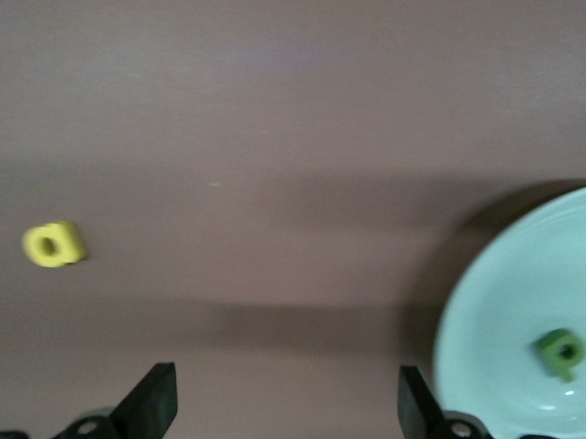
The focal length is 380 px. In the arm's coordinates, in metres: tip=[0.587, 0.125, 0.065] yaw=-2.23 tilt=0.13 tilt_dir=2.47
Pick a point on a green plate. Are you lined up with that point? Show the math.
Green plate: pixel (508, 323)
Spot straight below the gripper: (296, 305)
Offset right in the image: about 0.130 m
Offset up in the image: about -0.012 m
Image right, in the arm's axes = (cos(yaw), sin(yaw)) = (cos(-2.23), sin(-2.23)) = (-0.612, -0.790)
Image up, in the arm's axes = (-sin(yaw), cos(yaw)) = (0.790, -0.612)
Move = offset right * image right + offset up * image up = 0.130 * (-0.612, -0.790) + (-0.012) * (0.790, -0.612) = (-0.089, -0.095) m
Goal = tip + move = (0.587, 0.125) + (-0.089, -0.095) = (0.498, 0.030) m
Distance to move = sqrt((-0.089)^2 + (-0.095)^2) = 0.130 m
Lined up (within 0.02 m)? 0.130 >= 0.02, so no
